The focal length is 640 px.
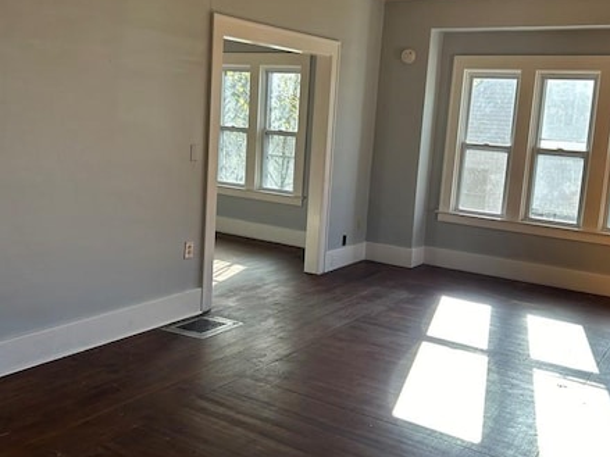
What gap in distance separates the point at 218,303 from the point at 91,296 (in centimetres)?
123

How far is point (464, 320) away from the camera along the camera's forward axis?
4.71 metres

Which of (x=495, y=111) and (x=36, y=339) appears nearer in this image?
(x=36, y=339)

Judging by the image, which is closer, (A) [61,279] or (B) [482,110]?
(A) [61,279]

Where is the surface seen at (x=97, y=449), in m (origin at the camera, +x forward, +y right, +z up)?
(2.67, -0.86, -0.92)

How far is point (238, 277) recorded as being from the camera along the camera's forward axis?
5556mm

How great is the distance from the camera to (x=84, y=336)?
12.1ft

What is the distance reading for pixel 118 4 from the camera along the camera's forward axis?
11.5 ft

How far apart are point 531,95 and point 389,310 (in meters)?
2.47

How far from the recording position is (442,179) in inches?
248

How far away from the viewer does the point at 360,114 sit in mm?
6030

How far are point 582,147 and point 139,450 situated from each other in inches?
181

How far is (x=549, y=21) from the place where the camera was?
5.29 metres

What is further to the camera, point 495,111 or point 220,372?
point 495,111

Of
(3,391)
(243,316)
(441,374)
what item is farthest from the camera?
(243,316)

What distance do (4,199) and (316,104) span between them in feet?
10.1

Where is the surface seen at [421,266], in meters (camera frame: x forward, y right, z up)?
(6.37, 1.16, -0.37)

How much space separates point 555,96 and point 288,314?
3.17 m

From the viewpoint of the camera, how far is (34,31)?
10.2 ft

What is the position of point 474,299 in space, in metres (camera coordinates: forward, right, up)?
(5.27, 1.39, -0.58)

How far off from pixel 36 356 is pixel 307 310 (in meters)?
1.97

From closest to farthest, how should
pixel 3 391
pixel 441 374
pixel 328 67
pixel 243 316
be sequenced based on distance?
pixel 3 391 < pixel 441 374 < pixel 243 316 < pixel 328 67

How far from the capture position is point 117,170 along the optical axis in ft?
12.1
